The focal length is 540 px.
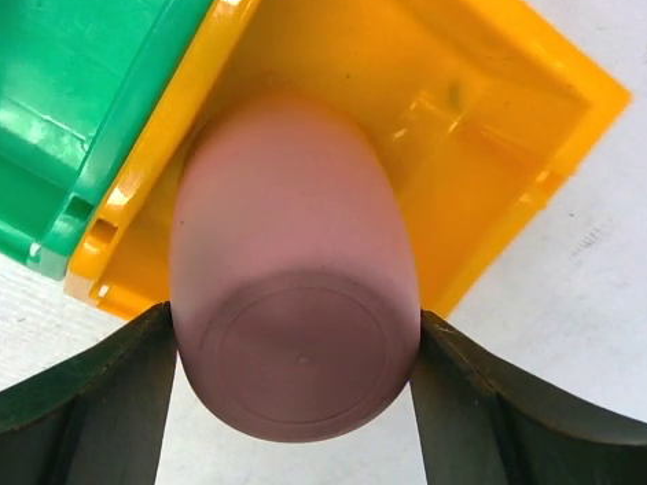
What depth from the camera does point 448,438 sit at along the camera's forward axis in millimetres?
108

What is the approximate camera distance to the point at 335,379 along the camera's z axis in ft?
0.40

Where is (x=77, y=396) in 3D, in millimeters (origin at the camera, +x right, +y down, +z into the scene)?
(-38, 24, 82)

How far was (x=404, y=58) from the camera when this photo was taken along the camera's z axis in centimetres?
22.9

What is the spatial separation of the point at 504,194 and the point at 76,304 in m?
0.20

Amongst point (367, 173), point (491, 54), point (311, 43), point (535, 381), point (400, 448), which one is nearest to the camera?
point (535, 381)

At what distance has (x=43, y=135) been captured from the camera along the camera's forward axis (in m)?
0.22

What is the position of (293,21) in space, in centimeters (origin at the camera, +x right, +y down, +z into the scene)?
(-1.2, -8.9, 21.8)

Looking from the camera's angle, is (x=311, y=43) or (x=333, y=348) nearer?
(x=333, y=348)

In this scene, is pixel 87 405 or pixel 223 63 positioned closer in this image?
pixel 87 405

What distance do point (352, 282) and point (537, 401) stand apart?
42mm

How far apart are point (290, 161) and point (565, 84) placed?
9.0 centimetres

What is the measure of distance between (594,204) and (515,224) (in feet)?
0.37

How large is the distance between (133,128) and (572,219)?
21.4 cm

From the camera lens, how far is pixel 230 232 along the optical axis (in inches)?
4.54

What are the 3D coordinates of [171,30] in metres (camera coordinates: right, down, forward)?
(-0.042, -0.058, 0.147)

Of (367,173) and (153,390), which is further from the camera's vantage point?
(367,173)

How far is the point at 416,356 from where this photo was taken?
0.13 m

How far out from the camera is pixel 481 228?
0.624 ft

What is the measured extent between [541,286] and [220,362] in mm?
217

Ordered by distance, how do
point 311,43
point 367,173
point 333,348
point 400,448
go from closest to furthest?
point 333,348, point 367,173, point 311,43, point 400,448

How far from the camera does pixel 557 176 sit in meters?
0.17

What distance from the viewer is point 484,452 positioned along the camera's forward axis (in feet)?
0.29
